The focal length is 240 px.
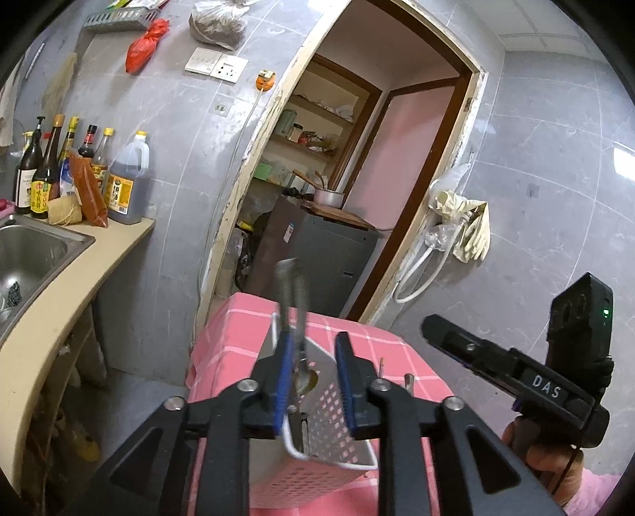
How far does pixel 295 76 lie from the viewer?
1.819 ft

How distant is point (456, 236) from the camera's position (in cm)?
79.6

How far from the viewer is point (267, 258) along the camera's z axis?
148.4cm

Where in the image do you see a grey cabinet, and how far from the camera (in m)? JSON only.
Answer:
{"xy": [318, 254], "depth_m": 1.278}

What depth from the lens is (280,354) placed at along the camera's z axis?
0.10 m

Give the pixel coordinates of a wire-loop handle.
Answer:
(292,294)

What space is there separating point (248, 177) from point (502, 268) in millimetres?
914

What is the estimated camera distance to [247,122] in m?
0.58

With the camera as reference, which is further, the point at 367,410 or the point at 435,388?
the point at 435,388

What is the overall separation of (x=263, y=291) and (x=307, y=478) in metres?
1.37

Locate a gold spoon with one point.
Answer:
[311,384]

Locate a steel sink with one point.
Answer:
(28, 254)

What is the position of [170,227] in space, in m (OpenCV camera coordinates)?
(-0.438, -0.151, 0.646)

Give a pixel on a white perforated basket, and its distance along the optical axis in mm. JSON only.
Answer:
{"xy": [337, 421], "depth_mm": 179}

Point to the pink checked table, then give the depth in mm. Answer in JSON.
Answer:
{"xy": [234, 337], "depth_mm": 377}

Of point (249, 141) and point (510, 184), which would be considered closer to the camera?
point (249, 141)

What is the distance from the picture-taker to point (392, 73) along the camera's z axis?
1.57 meters

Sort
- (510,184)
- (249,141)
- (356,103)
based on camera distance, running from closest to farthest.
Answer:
(249,141) → (510,184) → (356,103)

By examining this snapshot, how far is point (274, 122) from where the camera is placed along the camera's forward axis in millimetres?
632

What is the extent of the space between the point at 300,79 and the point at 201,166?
5.483 feet

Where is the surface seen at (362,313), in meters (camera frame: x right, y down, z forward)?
(0.230, 0.176, 1.136)

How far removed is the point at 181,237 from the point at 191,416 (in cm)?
72.8

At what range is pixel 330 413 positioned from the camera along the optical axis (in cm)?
18.9
